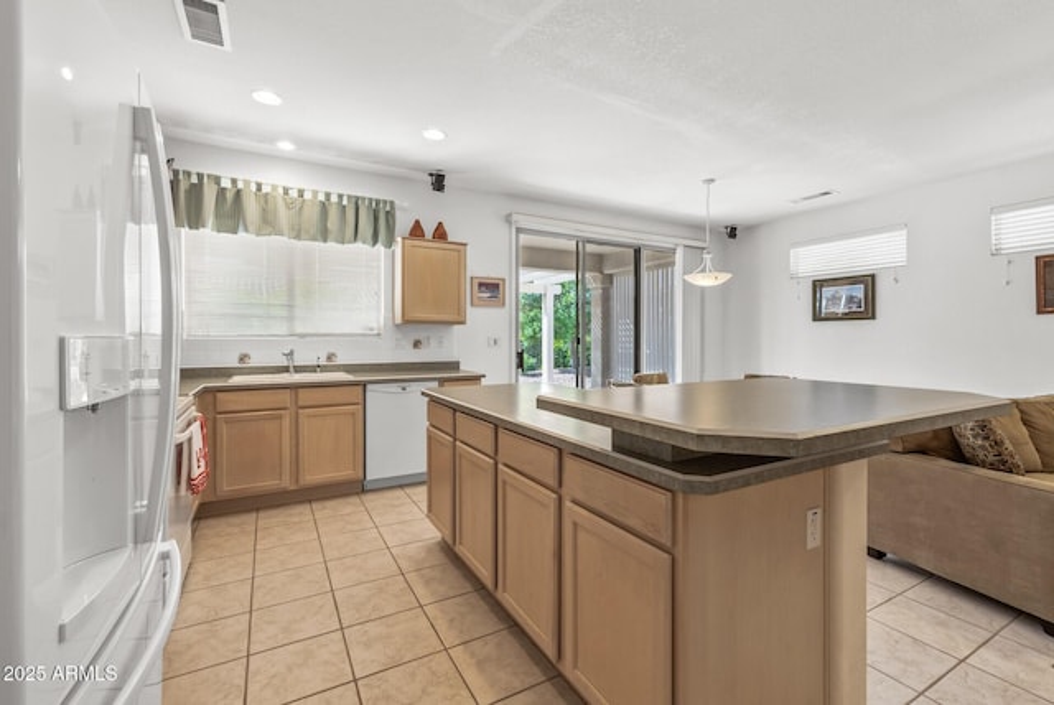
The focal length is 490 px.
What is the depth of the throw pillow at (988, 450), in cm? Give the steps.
Edge pixels: (952, 428), (1025, 472)
Physical size ≈ 39.5 cm
Size in pixels = √((1025 − 952)² + (472 − 428)²) = 85 px
Distance from the camera = focal length × physical size / size in pixels = 490 × 39.5 / 85 = 227.7 cm
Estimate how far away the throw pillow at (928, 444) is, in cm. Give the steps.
Edge pixels: (890, 444), (964, 456)
Physical size ≈ 37.9 cm
Size in pixels = √((964 − 890)² + (456 − 444)²) = 75 px
Distance from the camera = focal length × physical size / size in pixels = 490 × 37.9 / 75 = 247.6 cm
